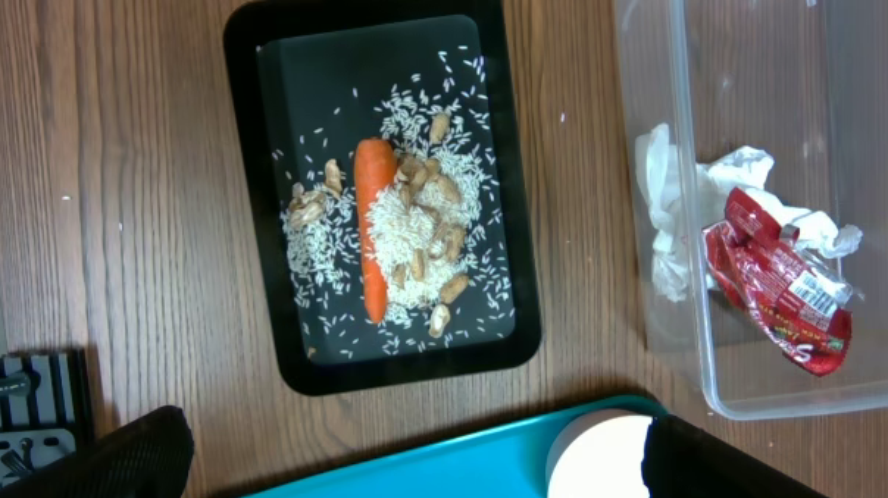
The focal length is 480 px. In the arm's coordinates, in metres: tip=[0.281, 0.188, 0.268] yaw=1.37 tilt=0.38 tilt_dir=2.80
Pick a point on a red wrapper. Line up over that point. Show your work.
Red wrapper: pixel (768, 279)
Where the gripper would land: (397, 283)
Gap right in the picture ~ 0.236 m
Gap up in the picture ~ 0.010 m
Picture right, in the arm's axes = (cos(yaw), sin(yaw)) = (cos(1.37), sin(1.37)) = (0.199, 0.980)
Picture up, in the arm's axes = (-sin(yaw), cos(yaw)) = (-0.980, 0.199)
Move = gap right * picture right + gap up * picture up = 0.236 * (0.199, 0.980) + 0.010 * (-0.980, 0.199) = (0.037, 0.233) m
Goal = tip + move = (0.281, 0.188) + (0.037, 0.233) = (0.318, 0.421) m
Length of the move = sqrt(0.037**2 + 0.233**2) = 0.236 m
Lined up before moving (within 0.02 m)? 0.236 >= 0.02, so no
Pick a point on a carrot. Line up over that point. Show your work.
Carrot: pixel (377, 163)
Where the gripper would land: (397, 283)
Gap right in the picture ~ -0.015 m
Gap up in the picture ~ 0.085 m
Picture right, in the arm's axes = (cos(yaw), sin(yaw)) = (cos(1.37), sin(1.37)) = (0.199, 0.980)
Picture up, in the arm's axes = (-sin(yaw), cos(yaw)) = (-0.980, 0.199)
Move = gap right * picture right + gap up * picture up = -0.015 * (0.199, 0.980) + 0.085 * (-0.980, 0.199) = (-0.086, 0.002) m
Goal = tip + move = (0.281, 0.188) + (-0.086, 0.002) = (0.195, 0.190) m
Length of the move = sqrt((-0.086)**2 + 0.002**2) = 0.086 m
Lined up before moving (within 0.02 m)? 0.086 >= 0.02, so no
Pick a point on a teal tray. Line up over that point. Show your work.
Teal tray: pixel (465, 482)
Where the gripper would land: (397, 283)
Gap right in the picture ~ 0.054 m
Gap up in the picture ~ -0.161 m
Picture right, in the arm's axes = (cos(yaw), sin(yaw)) = (cos(1.37), sin(1.37)) = (0.199, 0.980)
Picture up, in the arm's axes = (-sin(yaw), cos(yaw)) = (-0.980, 0.199)
Move = gap right * picture right + gap up * picture up = 0.054 * (0.199, 0.980) + (-0.161) * (-0.980, 0.199) = (0.169, 0.021) m
Goal = tip + move = (0.281, 0.188) + (0.169, 0.021) = (0.450, 0.209) m
Length of the move = sqrt(0.169**2 + 0.021**2) = 0.170 m
Lined up before moving (within 0.02 m)? 0.170 >= 0.02, so no
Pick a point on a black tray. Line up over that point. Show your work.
Black tray: pixel (281, 72)
Where the gripper would land: (397, 283)
Gap right in the picture ~ -0.087 m
Gap up in the picture ~ 0.155 m
Picture right, in the arm's axes = (cos(yaw), sin(yaw)) = (cos(1.37), sin(1.37)) = (0.199, 0.980)
Picture up, in the arm's axes = (-sin(yaw), cos(yaw)) = (-0.980, 0.199)
Move = gap right * picture right + gap up * picture up = -0.087 * (0.199, 0.980) + 0.155 * (-0.980, 0.199) = (-0.169, -0.054) m
Goal = tip + move = (0.281, 0.188) + (-0.169, -0.054) = (0.112, 0.134) m
Length of the move = sqrt((-0.169)**2 + (-0.054)**2) = 0.177 m
Lined up before moving (within 0.02 m)? 0.177 >= 0.02, so no
